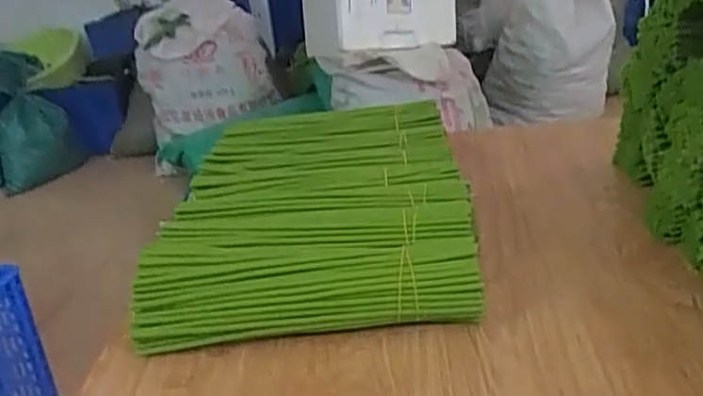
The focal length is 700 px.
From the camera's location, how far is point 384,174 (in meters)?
0.705

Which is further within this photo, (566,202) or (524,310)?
(566,202)

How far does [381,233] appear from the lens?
0.565m

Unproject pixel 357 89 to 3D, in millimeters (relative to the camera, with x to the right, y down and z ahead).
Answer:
(22, -385, 2475)

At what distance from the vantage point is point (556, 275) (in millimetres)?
581

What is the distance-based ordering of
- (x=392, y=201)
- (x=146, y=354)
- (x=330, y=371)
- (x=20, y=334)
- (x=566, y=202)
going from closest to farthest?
(x=330, y=371) → (x=146, y=354) → (x=392, y=201) → (x=566, y=202) → (x=20, y=334)

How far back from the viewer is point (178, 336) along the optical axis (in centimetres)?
53.4

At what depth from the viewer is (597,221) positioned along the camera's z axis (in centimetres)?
69.2

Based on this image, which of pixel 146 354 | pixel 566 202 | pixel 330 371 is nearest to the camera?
pixel 330 371

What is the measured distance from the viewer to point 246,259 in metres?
0.554

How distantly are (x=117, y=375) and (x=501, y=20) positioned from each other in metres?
2.576

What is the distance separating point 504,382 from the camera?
46.2 cm

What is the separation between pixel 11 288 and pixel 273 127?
0.860 m

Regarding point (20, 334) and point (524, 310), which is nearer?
point (524, 310)

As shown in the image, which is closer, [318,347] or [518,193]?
[318,347]

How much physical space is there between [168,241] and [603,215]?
0.424m

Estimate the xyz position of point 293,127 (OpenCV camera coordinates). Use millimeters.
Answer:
(-69, -84, 837)

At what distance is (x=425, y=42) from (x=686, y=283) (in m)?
1.890

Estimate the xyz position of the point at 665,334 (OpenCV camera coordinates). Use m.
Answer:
(0.221, 0.096, 0.491)

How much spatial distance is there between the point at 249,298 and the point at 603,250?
31.6 cm

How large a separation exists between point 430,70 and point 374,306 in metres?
1.838

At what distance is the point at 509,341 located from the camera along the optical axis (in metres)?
0.505
